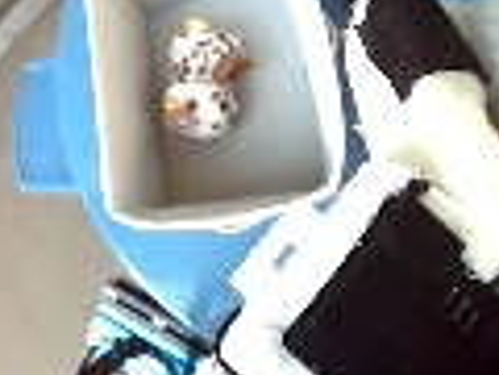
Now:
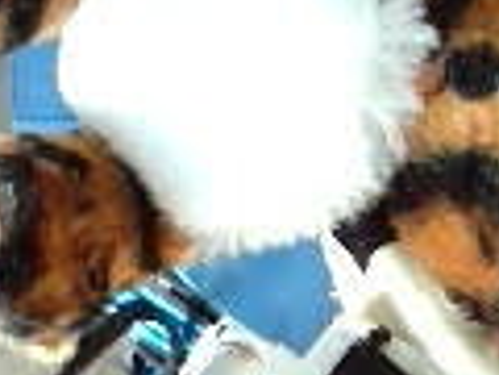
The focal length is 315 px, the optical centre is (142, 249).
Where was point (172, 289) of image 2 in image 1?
[167, 327]
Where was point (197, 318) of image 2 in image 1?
[197, 356]
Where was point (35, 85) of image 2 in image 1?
[38, 153]
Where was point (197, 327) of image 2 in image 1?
[196, 364]
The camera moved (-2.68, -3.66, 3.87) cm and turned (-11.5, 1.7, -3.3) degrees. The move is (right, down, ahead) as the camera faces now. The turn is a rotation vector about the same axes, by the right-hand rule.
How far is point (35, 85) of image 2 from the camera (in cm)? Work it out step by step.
In image 1: (38, 153)
Lens distortion: too large to triangulate
Estimated depth: about 87.0 cm
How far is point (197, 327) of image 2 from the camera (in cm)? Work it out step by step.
In image 1: (196, 364)
Lens distortion: too large to triangulate
Estimated depth: about 52.1 cm
